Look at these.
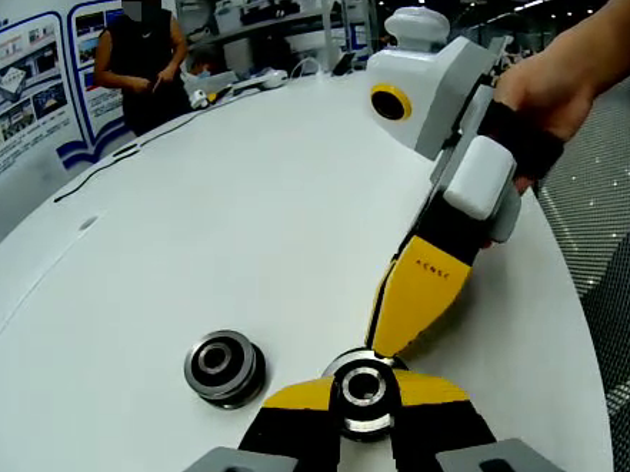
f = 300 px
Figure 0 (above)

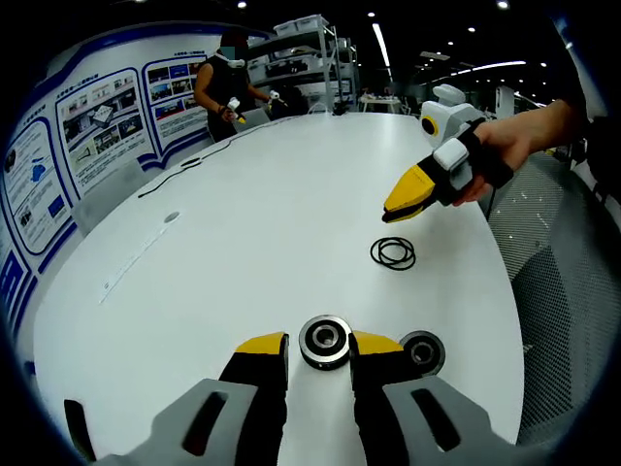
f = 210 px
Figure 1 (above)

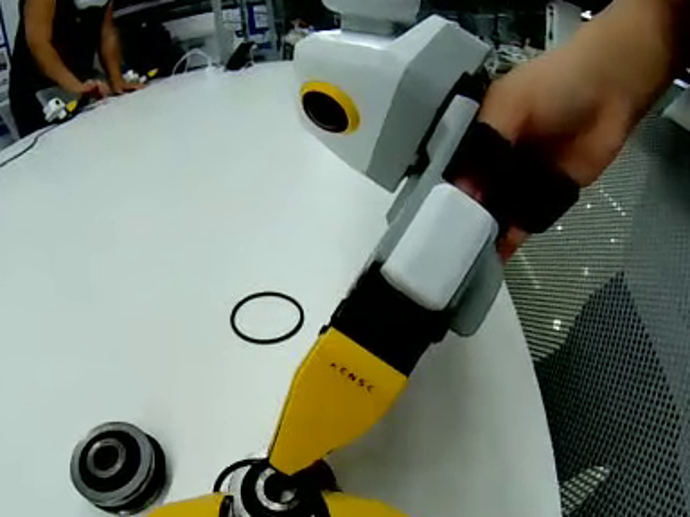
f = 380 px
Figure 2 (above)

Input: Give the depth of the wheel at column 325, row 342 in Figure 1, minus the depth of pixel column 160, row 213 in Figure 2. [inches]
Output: -7.7 inches
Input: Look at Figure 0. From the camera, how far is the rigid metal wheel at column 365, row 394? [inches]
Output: Around 4.8 inches
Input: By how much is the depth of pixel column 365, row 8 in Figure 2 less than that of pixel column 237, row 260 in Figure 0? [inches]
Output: 4.5 inches
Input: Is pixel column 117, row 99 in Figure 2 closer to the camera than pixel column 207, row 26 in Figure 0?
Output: Yes
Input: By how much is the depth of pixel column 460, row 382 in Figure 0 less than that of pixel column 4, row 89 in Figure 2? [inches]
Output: 55.6 inches
